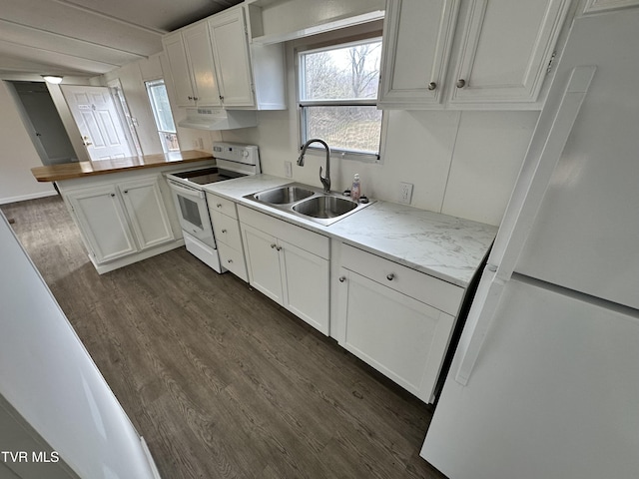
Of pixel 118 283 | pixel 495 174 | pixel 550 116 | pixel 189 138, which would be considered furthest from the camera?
pixel 189 138

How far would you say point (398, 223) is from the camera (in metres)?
1.40

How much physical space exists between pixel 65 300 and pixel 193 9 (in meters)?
2.62

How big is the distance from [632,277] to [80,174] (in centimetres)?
315

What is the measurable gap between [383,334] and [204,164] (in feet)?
8.50

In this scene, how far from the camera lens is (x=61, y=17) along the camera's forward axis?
7.36 ft

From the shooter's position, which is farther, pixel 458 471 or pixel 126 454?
pixel 458 471

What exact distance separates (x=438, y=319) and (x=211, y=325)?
160 centimetres

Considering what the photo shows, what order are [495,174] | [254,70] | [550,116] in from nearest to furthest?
1. [550,116]
2. [495,174]
3. [254,70]

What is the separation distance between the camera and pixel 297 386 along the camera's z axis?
1513 millimetres

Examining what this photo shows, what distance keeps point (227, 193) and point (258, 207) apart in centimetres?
43

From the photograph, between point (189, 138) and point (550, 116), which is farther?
point (189, 138)

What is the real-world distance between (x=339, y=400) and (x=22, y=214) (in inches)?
224

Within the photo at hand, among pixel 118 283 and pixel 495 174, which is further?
pixel 118 283

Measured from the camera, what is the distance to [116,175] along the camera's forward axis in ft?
7.70

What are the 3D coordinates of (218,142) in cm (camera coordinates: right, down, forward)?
(-107, -103, 269)

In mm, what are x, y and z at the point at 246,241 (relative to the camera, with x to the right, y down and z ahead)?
(-572, 19, 1981)

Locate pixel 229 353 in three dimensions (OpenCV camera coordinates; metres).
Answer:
(-0.61, 0.77, 1.71)

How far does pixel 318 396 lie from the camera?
1460 millimetres

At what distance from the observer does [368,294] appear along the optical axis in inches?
51.5

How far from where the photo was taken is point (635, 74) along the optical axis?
479mm

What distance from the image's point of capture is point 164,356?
66.6 inches

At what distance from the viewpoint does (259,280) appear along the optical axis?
206cm
